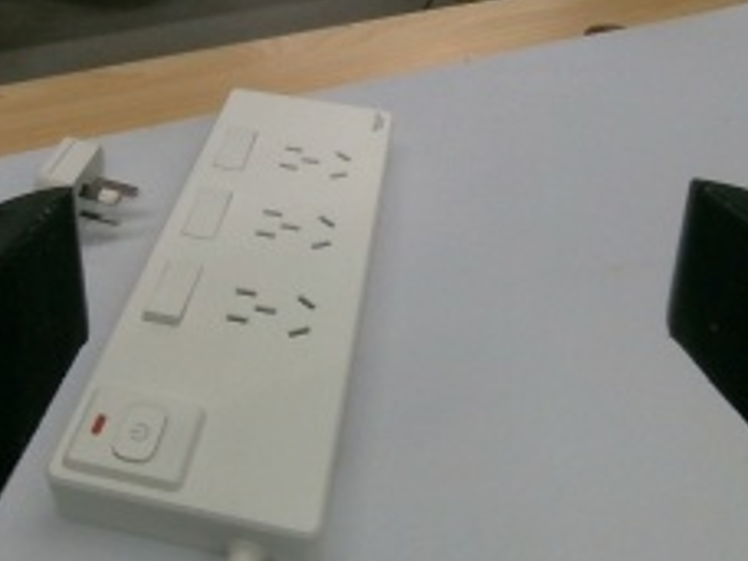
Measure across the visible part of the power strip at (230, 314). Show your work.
Real size ≈ 8.3 cm
Endpoints: (132, 294), (351, 339)
Apparent size = sqrt((351 - 132)^2 + (339 - 294)^2) = 224 px
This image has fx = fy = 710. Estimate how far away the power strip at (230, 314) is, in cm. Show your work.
Depth = focal length * real size / apparent size = 710 * 8.3 / 224 = 26.3 cm
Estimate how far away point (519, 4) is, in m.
0.556
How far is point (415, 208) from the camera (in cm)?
34.8
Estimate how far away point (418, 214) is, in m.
0.345
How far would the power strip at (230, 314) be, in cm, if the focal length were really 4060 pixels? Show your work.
Depth = focal length * real size / apparent size = 4060 * 8.3 / 224 = 150.4 cm
